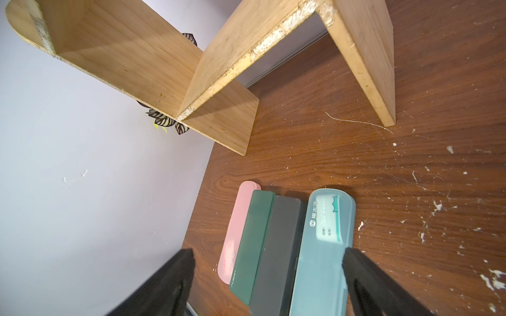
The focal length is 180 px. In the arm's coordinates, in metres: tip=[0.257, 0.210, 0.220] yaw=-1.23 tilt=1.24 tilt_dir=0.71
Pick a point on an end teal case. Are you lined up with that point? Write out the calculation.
End teal case: at (320, 289)
Going straight down, the gripper lands at: (393, 280)
Gap right in the image ≈ -0.090 m
Gap up in the image ≈ -0.007 m
Image right, in the arm's axes = (cos(yaw), sin(yaw)) = (cos(-1.23), sin(-1.23)) = (0.334, -0.942)
Image up, in the arm's axes = (-sin(yaw), cos(yaw)) = (0.942, 0.334)
Move = gap right × image right + gap up × image up = -0.090 × (0.334, -0.942) + (-0.007) × (0.942, 0.334) = (-0.037, 0.082) m
Target = tip + move = (0.257, 0.210) + (-0.037, 0.082) = (0.220, 0.292) m
Distance to move = √((-0.037)² + 0.082²) = 0.090 m
Lined up (within 0.02 m)? 0.090 ≥ 0.02, so no
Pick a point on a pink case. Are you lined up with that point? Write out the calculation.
Pink case: at (248, 187)
Going straight down, the gripper lands at: (393, 280)
Gap right in the image ≈ -0.250 m
Gap up in the image ≈ 0.197 m
Image right, in the arm's axes = (cos(yaw), sin(yaw)) = (cos(-1.23), sin(-1.23)) = (0.334, -0.942)
Image up, in the arm's axes = (-sin(yaw), cos(yaw)) = (0.942, 0.334)
Move = gap right × image right + gap up × image up = -0.250 × (0.334, -0.942) + 0.197 × (0.942, 0.334) = (0.102, 0.301) m
Target = tip + move = (0.257, 0.210) + (0.102, 0.301) = (0.359, 0.511) m
Distance to move = √(0.102² + 0.301²) = 0.318 m
Lined up (within 0.02 m)? 0.318 ≥ 0.02, so no
